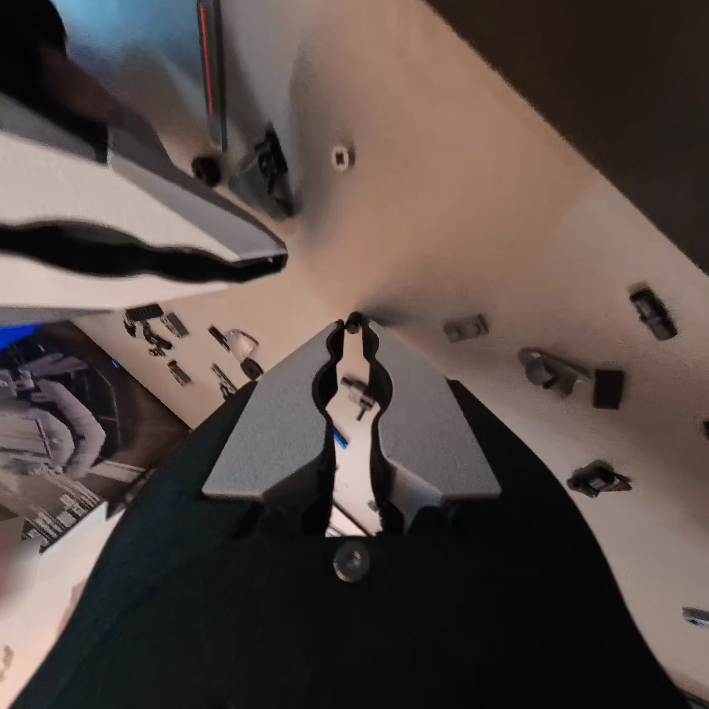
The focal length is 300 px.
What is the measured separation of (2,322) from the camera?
0.346ft

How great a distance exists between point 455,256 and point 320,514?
0.26m

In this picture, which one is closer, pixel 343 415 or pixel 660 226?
pixel 660 226

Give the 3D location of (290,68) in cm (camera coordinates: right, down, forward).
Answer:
(-2.2, -10.0, 10.4)

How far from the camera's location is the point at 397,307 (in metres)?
0.14

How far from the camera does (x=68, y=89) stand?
0.08m

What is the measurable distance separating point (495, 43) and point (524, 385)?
11.2cm

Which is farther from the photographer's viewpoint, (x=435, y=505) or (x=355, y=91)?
(x=355, y=91)

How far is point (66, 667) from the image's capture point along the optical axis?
0.137 ft

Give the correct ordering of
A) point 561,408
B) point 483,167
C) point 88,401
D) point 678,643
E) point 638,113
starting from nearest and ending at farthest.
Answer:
1. point 638,113
2. point 483,167
3. point 561,408
4. point 678,643
5. point 88,401

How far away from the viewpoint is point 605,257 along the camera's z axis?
0.09 metres

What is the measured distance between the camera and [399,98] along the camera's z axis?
0.306 ft

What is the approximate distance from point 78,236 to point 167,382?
322 mm

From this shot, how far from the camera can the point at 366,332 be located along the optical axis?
12.3 centimetres

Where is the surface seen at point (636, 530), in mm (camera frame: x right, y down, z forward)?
(134, 84, 141)

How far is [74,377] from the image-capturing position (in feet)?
1.36

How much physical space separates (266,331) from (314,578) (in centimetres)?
17.3
